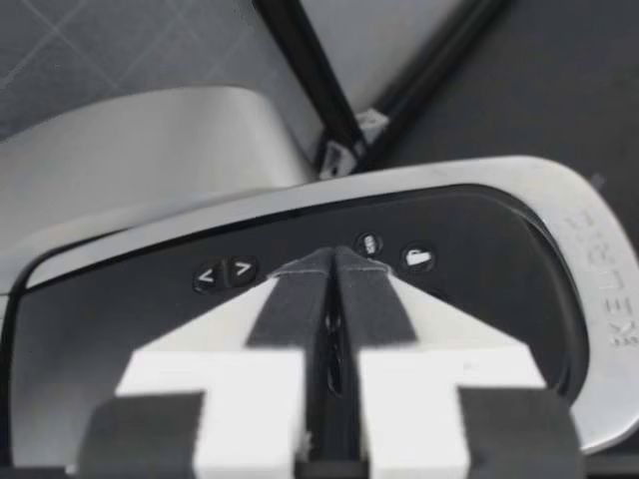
Which is closest to the camera between pixel (616,406) and pixel (19,351)? Use a full sentence.
Answer: In this photo, of pixel (616,406) and pixel (19,351), the one closer to the camera is pixel (616,406).
depth of the black lid near (469,299)
Use a full sentence.
Answer: Measured from the camera, the black lid near (469,299) is 18.8 cm away.
Need the closer of pixel (588,136) and pixel (547,329) to the camera. Use a full sentence.
Answer: In the comparison between pixel (588,136) and pixel (547,329), the closer to the camera is pixel (547,329).
Please tell me the depth of pixel (537,152) as seen from the camera. Tell me briefly.
Answer: Pixel (537,152) sits 49.6 cm from the camera.
Tell me the distance between pixel (547,329) and the black lid near (469,299). Tell me briefly.
Answer: Straight-line distance, pixel (547,329) to the black lid near (469,299): 2.3 cm.
Work out how far pixel (567,217) is from the camera's viewpoint. Tell me briefly.
Answer: The camera sees pixel (567,217) at a depth of 19.9 cm.
How far apart are pixel (537,152) and pixel (403,92) in real space, point to point? Use a full sentence.
Answer: A straight line from pixel (537,152) to pixel (403,92) would be 12.2 cm long.
